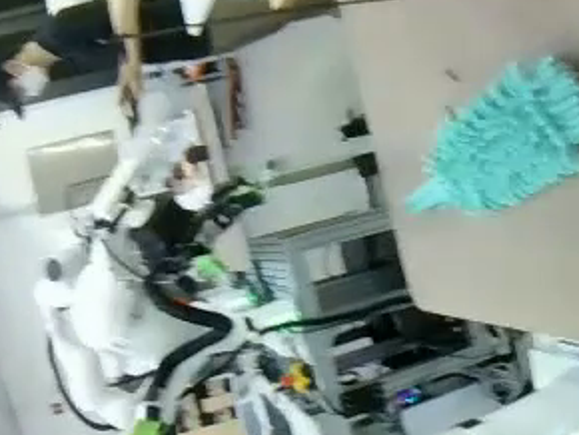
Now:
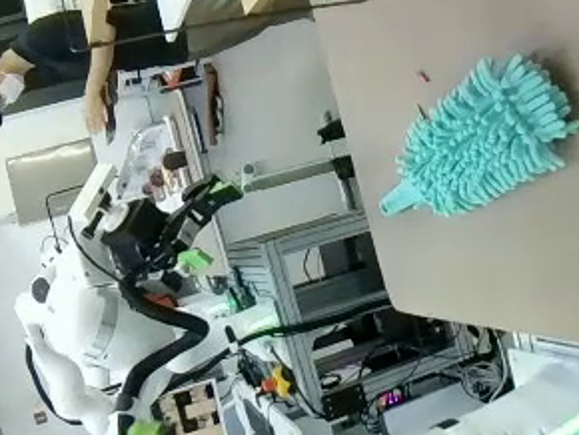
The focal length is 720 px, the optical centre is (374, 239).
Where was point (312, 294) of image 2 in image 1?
[332, 291]
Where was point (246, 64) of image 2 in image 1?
[267, 60]
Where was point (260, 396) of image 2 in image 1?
[278, 391]
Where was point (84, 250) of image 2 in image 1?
[108, 245]
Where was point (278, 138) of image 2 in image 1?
[298, 134]
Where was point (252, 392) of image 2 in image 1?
[270, 387]
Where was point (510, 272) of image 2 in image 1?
[533, 273]
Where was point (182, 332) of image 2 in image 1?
[204, 329]
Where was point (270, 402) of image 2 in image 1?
[288, 397]
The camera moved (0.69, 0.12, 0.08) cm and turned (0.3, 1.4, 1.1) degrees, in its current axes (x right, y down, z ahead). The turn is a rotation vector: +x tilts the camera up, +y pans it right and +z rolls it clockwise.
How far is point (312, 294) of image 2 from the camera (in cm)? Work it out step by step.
In image 1: (332, 291)
Lens distortion: small
Corrected for the turn = (332, 291) rotated by (-0.3, -1.4, -1.1) degrees = (315, 296)
Disparity in x = 315 − 312 = 3 px, too small to triangulate
Depth ≈ 217.9 cm
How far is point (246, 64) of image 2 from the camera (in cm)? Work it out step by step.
In image 1: (267, 60)
Lens distortion: small
Corrected for the turn = (267, 60) rotated by (-0.3, -1.4, -1.1) degrees = (246, 66)
Disparity in y = 66 − 64 = 2 px, too small to triangulate
Depth ≈ 389.5 cm
